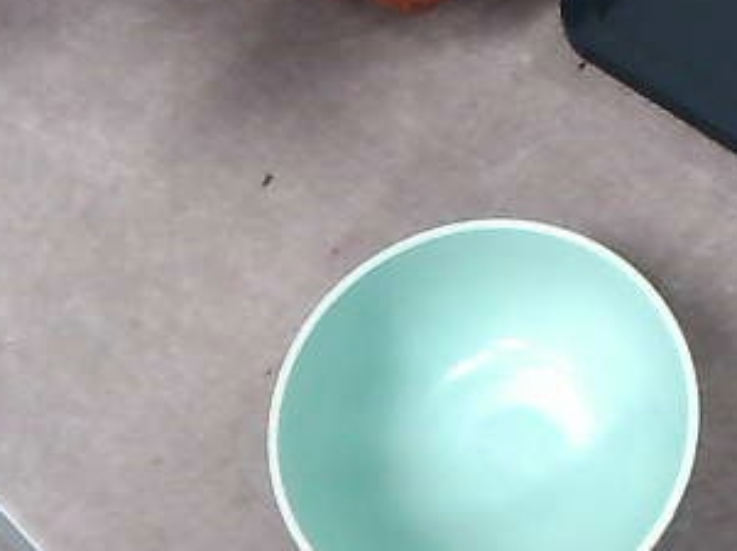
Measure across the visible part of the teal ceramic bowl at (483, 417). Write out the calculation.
Physical span ≈ 12.2 cm
Opposite edges: (270, 428), (696, 428)
Span in pixels = 696 - 270 = 426 px
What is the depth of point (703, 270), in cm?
35.9
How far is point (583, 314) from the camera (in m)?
0.338
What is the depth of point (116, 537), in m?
0.382
